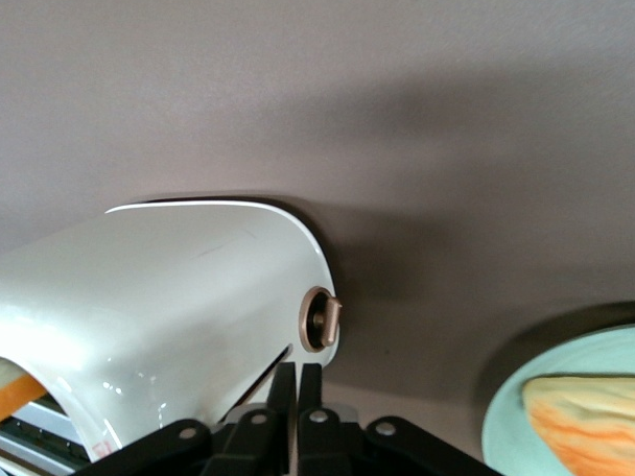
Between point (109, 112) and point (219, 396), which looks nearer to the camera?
point (219, 396)

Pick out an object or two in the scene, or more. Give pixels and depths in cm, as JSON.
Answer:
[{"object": "toaster button", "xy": [324, 319], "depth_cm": 24.3}, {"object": "end wall", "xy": [166, 310], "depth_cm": 17.3}]

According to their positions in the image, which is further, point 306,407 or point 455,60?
point 455,60

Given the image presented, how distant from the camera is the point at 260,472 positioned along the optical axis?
9.5 centimetres

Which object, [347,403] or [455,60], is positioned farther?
[347,403]

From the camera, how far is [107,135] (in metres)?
0.33

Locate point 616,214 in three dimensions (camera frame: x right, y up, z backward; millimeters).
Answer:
(146, 11, -191)

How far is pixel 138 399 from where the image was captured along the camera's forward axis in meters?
0.15

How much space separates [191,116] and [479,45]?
0.19m

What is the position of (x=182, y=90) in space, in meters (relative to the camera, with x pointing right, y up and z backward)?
(-0.094, 0.103, -0.282)

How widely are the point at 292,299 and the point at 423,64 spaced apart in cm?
14.4

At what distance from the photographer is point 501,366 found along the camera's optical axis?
250mm

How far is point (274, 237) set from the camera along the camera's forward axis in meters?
0.24

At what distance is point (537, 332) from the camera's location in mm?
231

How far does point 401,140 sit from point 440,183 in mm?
32

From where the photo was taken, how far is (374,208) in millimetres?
248

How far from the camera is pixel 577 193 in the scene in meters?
0.20

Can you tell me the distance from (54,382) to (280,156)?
0.17 metres
